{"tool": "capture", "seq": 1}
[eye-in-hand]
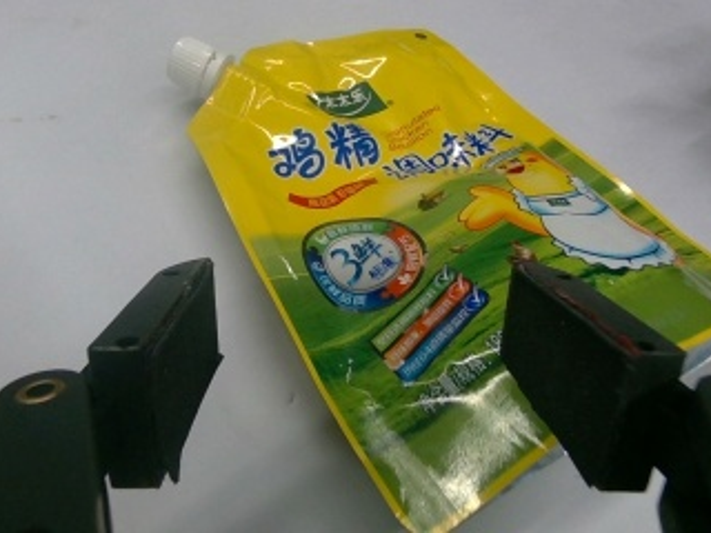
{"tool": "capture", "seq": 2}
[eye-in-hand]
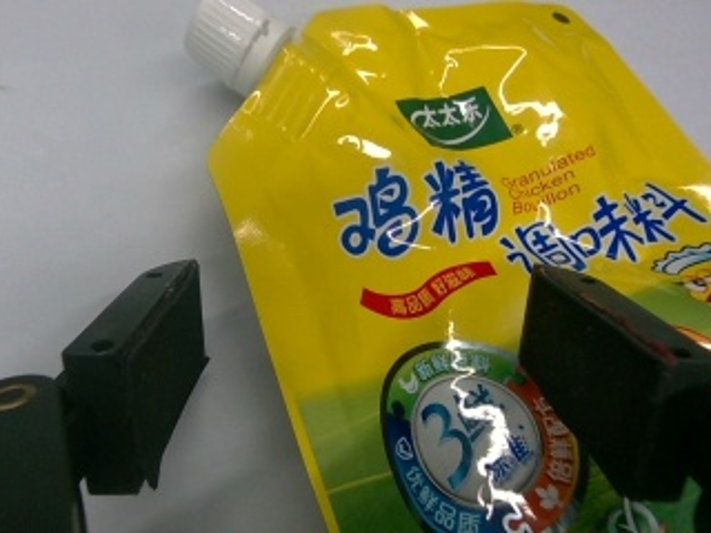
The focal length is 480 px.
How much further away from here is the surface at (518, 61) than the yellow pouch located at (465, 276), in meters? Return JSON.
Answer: {"result_m": 0.035}
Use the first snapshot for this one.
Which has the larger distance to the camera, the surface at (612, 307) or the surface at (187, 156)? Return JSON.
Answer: {"result": "surface at (187, 156)"}
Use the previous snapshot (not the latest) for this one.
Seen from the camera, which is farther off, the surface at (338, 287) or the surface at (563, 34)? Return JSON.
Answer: {"result": "surface at (563, 34)"}
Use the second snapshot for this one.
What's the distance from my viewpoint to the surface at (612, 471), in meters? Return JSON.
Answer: {"result_m": 0.075}
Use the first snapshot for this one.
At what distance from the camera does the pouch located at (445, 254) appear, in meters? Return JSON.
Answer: {"result_m": 0.154}
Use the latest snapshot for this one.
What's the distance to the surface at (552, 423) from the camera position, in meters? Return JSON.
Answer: {"result_m": 0.100}
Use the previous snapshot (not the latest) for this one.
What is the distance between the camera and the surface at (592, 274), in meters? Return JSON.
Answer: {"result_m": 0.135}
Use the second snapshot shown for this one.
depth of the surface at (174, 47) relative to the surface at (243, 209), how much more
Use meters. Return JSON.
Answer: {"result_m": 0.036}
